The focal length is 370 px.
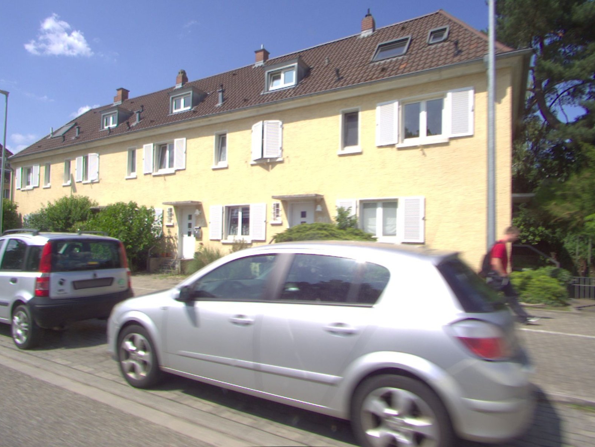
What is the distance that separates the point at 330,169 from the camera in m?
12.5

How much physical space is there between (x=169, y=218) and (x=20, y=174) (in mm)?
14071

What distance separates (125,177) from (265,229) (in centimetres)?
869

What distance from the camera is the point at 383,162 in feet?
38.0

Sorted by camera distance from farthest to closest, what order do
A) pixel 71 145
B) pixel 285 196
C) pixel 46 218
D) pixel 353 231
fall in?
pixel 71 145 → pixel 46 218 → pixel 285 196 → pixel 353 231

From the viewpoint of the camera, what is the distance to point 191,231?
1600 cm

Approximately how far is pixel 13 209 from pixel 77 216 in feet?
25.2

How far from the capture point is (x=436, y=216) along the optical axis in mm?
10725

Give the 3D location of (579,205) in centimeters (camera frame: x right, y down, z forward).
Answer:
(769, -47, 1015)

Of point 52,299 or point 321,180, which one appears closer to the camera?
point 52,299

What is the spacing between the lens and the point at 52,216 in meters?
17.4

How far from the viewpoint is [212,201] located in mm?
14935

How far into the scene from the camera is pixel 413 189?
437 inches

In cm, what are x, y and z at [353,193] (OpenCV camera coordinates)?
(182, -93, 1199)

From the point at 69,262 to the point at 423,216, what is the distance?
9034mm

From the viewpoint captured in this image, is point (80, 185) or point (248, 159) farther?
point (80, 185)

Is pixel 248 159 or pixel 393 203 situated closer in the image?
pixel 393 203

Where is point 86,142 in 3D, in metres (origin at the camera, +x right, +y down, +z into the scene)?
(-11.06, -4.06, 18.95)

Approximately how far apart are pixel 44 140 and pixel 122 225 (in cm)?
1443

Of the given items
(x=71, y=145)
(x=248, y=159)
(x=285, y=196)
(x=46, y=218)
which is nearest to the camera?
(x=285, y=196)

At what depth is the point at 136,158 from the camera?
57.2 ft

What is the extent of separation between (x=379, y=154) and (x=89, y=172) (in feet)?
51.5

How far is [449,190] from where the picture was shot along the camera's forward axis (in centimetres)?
1060
